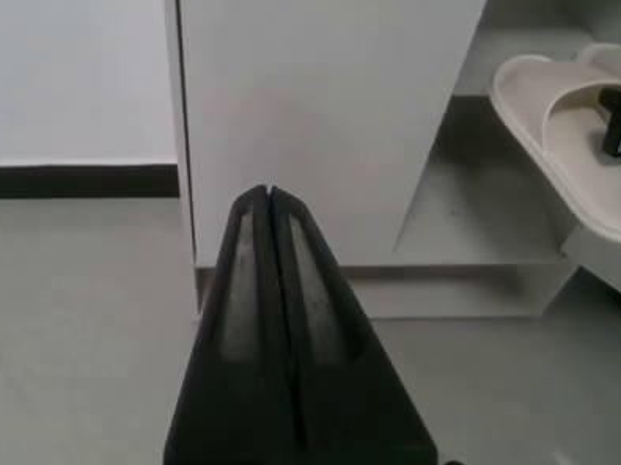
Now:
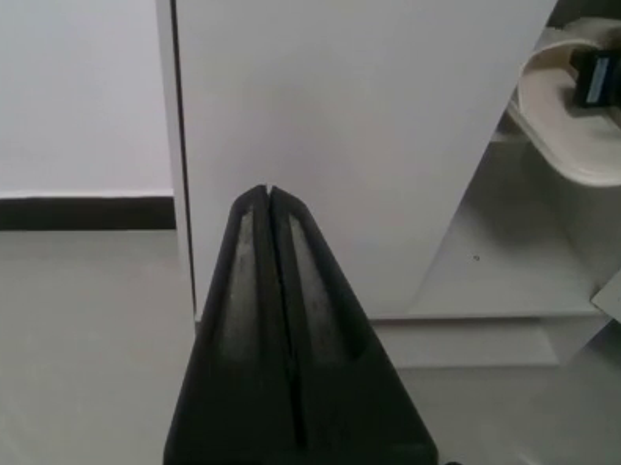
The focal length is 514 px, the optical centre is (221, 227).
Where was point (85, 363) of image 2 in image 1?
[95, 315]
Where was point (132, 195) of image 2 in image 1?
[137, 163]
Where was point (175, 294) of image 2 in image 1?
[177, 254]
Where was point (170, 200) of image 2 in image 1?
[172, 167]
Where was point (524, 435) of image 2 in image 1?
[500, 377]
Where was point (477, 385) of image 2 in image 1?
[457, 334]
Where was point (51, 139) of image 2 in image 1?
[62, 108]
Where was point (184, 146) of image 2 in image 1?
[188, 91]
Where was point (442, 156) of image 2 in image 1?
[414, 101]
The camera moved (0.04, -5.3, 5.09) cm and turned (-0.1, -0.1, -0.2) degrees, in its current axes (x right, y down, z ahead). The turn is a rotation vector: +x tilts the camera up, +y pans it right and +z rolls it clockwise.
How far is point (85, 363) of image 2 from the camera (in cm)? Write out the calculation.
Same point in image 1: (95, 315)
Lens distortion: small
Corrected for the turn = (95, 315) rotated by (0.1, 0.1, 0.2) degrees = (96, 314)
Parallax in y = 314 - 363 = -49 px
Pixels from centre = 314 - 227 = 87 px
Depth = (focal length * move down - pixels from centre * move ahead) / parallax = (514 * (-5.3) - 87 * 5.09) / (-49) = (-2724.2 - 442.83) / (-49) = -3167.03 / (-49) = 64.6 cm
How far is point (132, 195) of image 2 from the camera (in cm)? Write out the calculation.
Same point in image 1: (137, 163)
Lens distortion: small
Corrected for the turn = (137, 163) rotated by (0.1, 0.1, 0.2) degrees = (138, 162)
Parallax in y = 162 - 195 = -33 px
Pixels from centre = 162 - 227 = -65 px
Depth = (focal length * move down - pixels from centre * move ahead) / parallax = (514 * (-5.3) - (-65) * 5.09) / (-33) = (-2724.2 - (-330.85)) / (-33) = -2393.35 / (-33) = 72.5 cm
